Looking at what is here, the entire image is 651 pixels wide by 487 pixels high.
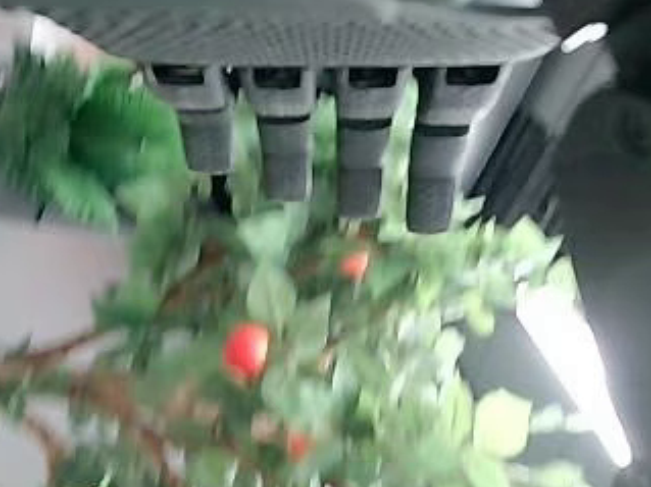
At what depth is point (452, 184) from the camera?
170 mm

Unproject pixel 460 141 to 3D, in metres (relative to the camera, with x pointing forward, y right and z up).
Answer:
(0.157, 0.034, 0.026)

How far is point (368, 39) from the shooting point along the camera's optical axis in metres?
0.075

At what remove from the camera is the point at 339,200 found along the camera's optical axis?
18.2 centimetres

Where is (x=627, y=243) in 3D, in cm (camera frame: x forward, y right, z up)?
(7.3, 3.5, 0.0)

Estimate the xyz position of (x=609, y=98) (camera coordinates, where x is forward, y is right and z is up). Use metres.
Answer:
(0.068, 0.031, 0.016)

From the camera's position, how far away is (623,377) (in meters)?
0.084

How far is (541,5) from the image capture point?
65 millimetres

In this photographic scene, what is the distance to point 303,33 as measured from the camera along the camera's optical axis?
7.4cm

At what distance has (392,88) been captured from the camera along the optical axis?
0.445 feet

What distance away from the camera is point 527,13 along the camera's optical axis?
6.7 centimetres

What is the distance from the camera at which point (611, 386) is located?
0.087 m
